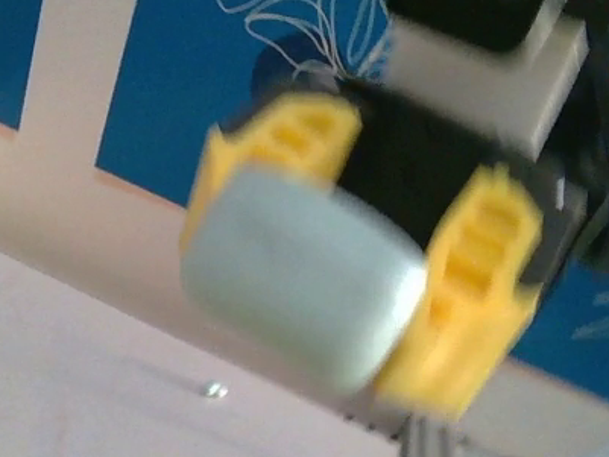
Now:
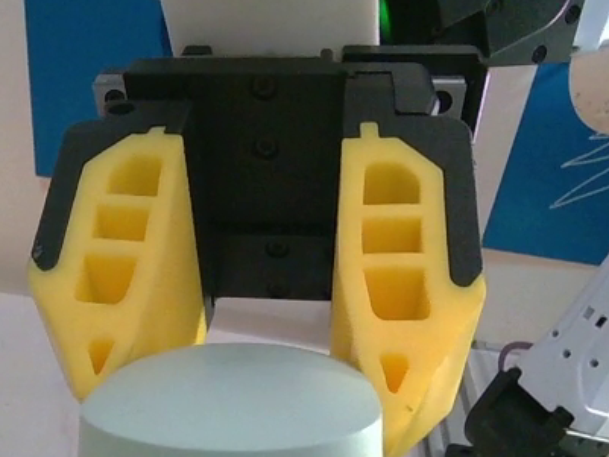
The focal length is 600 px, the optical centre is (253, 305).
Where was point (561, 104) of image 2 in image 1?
hidden
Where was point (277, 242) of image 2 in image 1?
moved
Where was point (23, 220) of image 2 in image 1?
[68, 204]
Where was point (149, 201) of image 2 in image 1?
moved
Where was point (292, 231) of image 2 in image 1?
moved
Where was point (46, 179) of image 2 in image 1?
[103, 173]
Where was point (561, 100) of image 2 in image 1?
hidden
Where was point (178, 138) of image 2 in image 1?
moved
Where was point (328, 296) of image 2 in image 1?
moved
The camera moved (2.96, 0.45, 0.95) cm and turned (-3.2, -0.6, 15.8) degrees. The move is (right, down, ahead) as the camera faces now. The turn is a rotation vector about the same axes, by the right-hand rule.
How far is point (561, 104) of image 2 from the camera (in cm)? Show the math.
In image 1: hidden, so can't triangulate
Depth ≈ 60.9 cm
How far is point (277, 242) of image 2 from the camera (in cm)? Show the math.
In image 1: it moved, so can't triangulate
Depth ≈ 15.9 cm
